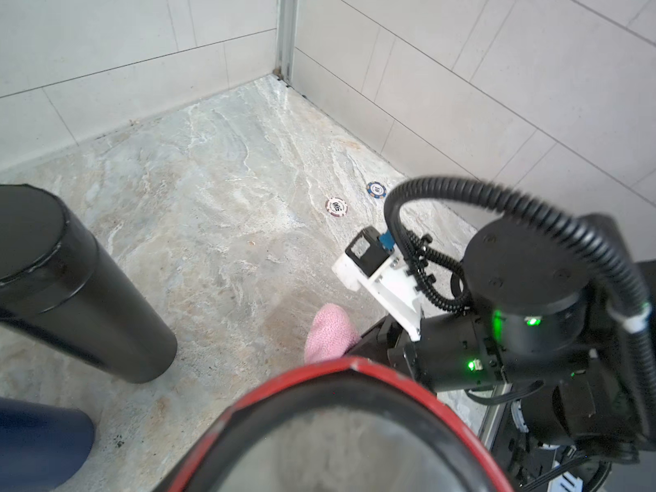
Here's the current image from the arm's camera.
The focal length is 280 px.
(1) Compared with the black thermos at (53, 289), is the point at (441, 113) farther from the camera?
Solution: yes
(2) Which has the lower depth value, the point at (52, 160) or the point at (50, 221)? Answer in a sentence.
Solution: From the camera's viewpoint, the closer of the point at (52, 160) and the point at (50, 221) is the point at (50, 221).
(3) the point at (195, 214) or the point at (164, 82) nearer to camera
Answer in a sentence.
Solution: For the point at (195, 214) versus the point at (164, 82), closer to the camera is the point at (195, 214).
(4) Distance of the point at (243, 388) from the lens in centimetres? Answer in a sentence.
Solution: The depth of the point at (243, 388) is 31.9 centimetres.
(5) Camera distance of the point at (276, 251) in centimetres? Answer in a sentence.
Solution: In this image, the depth of the point at (276, 251) is roughly 42.3 centimetres.
